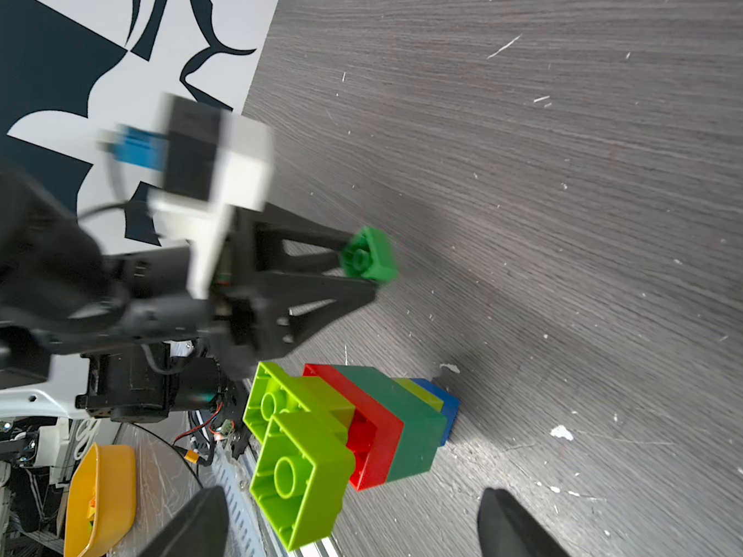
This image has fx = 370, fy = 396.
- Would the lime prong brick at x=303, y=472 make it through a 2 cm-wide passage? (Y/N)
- N
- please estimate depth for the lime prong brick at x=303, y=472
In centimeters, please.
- That's 14.3 cm.
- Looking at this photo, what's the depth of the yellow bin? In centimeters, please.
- It's roughly 59.4 cm from the lens.
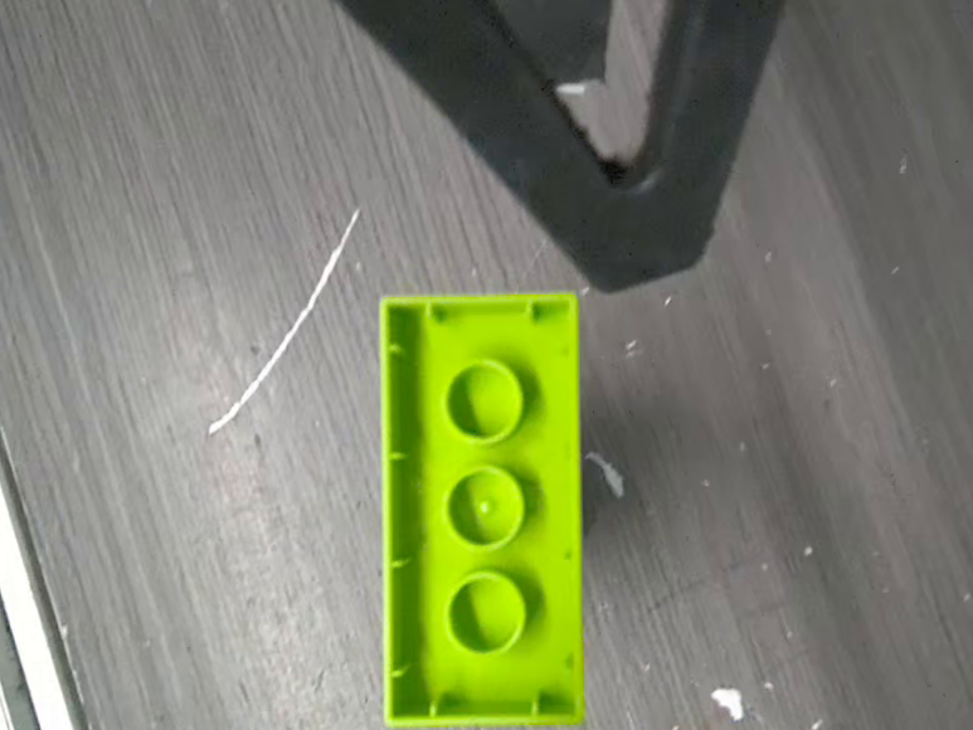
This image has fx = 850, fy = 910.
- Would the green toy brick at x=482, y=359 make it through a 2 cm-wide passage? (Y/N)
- N
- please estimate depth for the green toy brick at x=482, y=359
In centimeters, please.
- That's 13.3 cm.
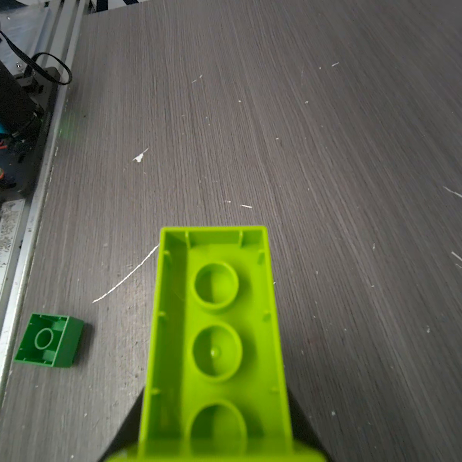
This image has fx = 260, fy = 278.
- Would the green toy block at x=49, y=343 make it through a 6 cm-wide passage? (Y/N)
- Y
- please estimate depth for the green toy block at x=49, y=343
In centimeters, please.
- That's 18.3 cm.
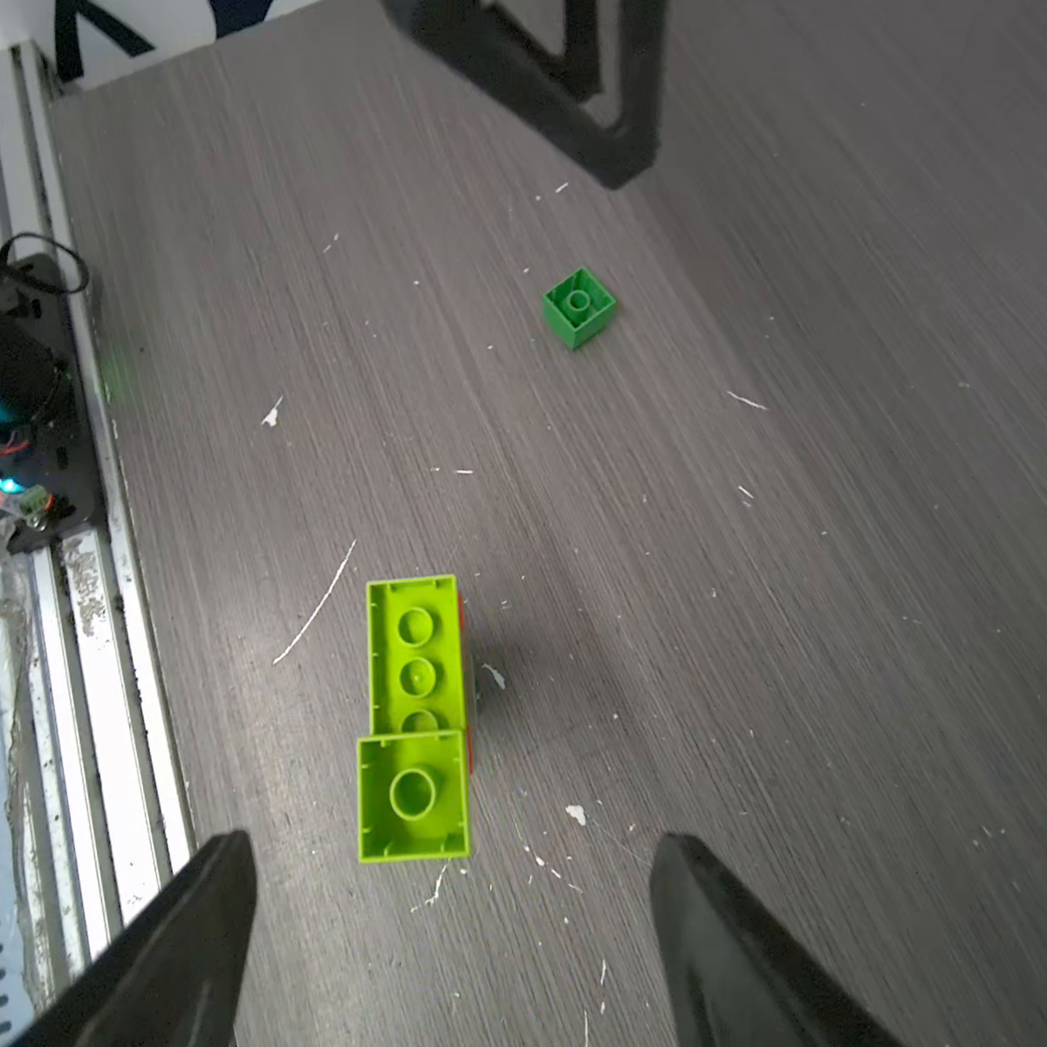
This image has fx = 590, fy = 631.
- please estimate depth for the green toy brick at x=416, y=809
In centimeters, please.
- That's 16.9 cm.
